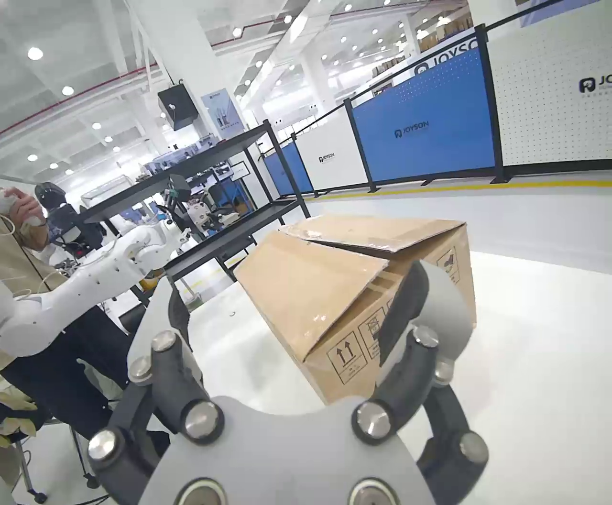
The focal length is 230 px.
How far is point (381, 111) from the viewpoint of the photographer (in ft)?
7.916

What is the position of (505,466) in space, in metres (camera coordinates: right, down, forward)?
(0.200, 0.198, 0.197)

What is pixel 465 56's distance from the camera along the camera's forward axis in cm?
160.5

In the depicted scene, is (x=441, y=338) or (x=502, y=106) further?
(x=502, y=106)

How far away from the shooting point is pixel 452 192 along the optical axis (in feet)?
6.971

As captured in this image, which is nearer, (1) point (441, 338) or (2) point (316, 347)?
(1) point (441, 338)

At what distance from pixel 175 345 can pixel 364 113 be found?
3.116m

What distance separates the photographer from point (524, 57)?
1.343 meters

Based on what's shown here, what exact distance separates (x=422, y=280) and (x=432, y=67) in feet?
8.652

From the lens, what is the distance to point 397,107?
7.402 ft

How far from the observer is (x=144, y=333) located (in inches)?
3.44

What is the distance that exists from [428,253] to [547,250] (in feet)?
4.906

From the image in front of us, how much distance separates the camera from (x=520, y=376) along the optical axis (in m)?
0.251

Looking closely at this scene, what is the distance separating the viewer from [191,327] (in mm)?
705

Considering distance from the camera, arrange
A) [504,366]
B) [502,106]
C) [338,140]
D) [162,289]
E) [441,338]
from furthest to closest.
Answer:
[338,140] → [502,106] → [504,366] → [162,289] → [441,338]

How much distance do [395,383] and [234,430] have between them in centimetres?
4.6

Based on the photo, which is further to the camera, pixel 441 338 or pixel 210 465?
pixel 441 338

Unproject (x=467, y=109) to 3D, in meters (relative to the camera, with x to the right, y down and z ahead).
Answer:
(1.463, -1.249, 1.816)

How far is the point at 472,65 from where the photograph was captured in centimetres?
161.1

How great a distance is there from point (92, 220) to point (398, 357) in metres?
1.048

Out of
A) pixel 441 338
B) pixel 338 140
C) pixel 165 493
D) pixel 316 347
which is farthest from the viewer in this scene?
pixel 338 140

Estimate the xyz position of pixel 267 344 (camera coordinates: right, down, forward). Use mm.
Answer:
(-60, 188, 491)

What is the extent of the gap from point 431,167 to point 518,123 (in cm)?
83.7
